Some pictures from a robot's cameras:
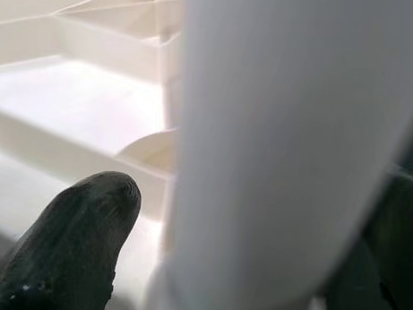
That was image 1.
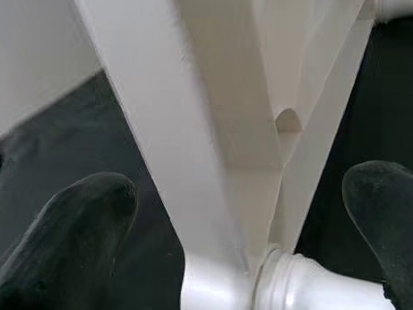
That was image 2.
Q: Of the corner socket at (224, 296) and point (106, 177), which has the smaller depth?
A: Going with point (106, 177).
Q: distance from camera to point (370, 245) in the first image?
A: Its depth is about 7.9 cm.
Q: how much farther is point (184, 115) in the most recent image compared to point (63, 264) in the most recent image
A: It's 4.2 cm deeper.
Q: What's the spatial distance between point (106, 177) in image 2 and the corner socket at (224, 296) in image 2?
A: Somewhere around 8.9 cm.
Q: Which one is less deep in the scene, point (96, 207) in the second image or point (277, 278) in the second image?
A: Point (96, 207) in the second image is nearer the lens.
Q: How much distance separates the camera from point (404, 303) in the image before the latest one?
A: I'd say 7.2 cm.
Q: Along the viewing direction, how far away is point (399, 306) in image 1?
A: Point (399, 306) in image 1 sits about 7.3 cm away.
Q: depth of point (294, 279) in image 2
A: Estimated at 14.4 cm.
